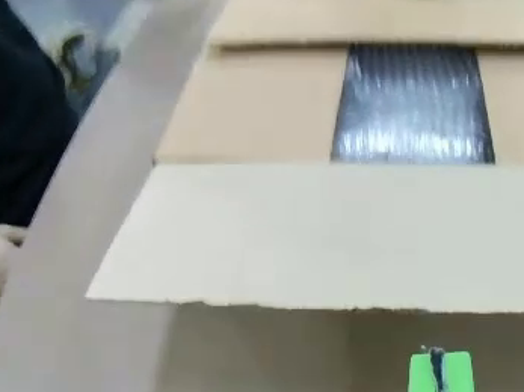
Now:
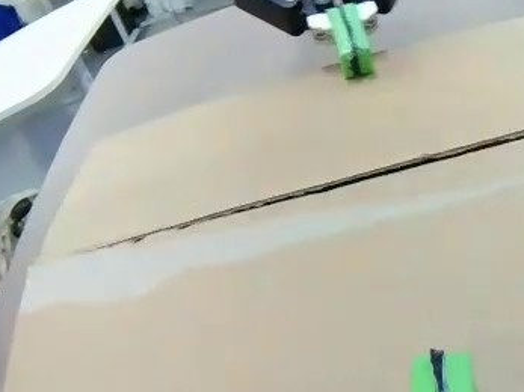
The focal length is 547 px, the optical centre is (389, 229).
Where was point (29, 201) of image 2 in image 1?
[81, 38]
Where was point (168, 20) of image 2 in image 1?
out of view
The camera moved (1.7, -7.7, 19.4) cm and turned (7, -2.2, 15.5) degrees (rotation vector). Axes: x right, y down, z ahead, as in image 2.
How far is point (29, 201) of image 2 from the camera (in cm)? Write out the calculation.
Match in image 1: (81, 38)
Lens distortion: too large to triangulate
Estimated depth ≈ 121.8 cm
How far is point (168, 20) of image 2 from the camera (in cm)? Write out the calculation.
Match in image 1: out of view, so can't triangulate
Estimated depth ≈ 330.0 cm
